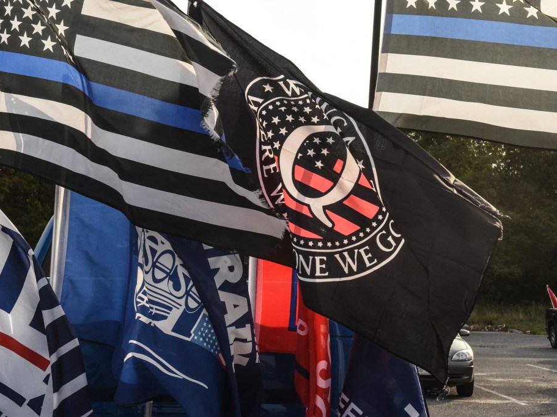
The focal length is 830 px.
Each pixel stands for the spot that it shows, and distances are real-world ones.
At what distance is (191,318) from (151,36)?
146cm

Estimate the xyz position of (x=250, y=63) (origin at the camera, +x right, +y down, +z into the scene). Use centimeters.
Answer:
(-14, -75, 428)

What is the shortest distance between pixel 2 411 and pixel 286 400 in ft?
4.87

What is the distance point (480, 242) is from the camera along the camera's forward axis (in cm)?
374

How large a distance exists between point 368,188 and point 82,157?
1.45 meters

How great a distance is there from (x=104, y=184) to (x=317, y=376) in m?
1.46

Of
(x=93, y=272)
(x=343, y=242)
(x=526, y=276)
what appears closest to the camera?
(x=343, y=242)

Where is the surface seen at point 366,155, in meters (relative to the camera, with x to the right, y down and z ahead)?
(0.43, -0.26, 4.05)

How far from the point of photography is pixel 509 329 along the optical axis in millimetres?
35247

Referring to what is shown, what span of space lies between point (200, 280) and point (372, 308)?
93cm

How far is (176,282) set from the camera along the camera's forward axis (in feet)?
13.9

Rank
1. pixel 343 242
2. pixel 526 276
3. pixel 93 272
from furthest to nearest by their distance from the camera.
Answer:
pixel 526 276, pixel 93 272, pixel 343 242

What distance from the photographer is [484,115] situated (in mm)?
4820

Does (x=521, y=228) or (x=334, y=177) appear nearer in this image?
(x=334, y=177)

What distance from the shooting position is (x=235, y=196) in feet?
13.6

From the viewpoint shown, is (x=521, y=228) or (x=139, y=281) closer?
(x=139, y=281)

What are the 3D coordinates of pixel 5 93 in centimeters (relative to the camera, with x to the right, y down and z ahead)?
(-144, -61, 437)

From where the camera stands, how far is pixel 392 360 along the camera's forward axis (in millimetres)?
4264

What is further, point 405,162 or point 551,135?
point 551,135

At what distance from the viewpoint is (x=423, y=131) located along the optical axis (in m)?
4.83

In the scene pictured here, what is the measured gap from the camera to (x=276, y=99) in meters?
4.21

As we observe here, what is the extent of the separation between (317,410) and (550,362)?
16.1 metres

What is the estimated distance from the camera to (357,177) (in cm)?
404
